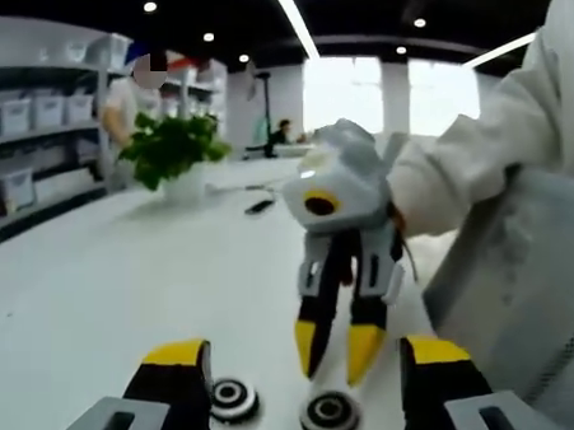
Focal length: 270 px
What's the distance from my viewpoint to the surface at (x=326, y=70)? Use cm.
Estimated at 482 centimeters.
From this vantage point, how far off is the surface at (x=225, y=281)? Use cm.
About 37 centimeters from the camera.
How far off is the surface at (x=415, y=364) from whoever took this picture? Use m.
Maybe 0.08 meters.
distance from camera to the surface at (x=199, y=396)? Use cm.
That's 7 centimeters.
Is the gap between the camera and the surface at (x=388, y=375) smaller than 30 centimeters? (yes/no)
Yes
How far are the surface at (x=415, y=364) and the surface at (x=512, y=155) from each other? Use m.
Just about 0.26 meters.
